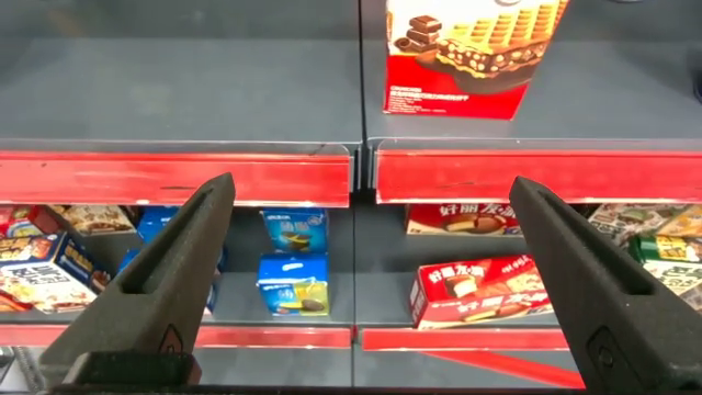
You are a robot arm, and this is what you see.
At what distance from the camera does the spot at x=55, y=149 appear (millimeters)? 266 millimeters
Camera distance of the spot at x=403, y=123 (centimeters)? 26 centimeters
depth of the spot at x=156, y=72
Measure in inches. 12 inches
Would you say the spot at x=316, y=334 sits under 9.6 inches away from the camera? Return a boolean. False
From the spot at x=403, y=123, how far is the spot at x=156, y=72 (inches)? 9 inches
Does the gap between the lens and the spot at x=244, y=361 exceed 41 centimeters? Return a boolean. True
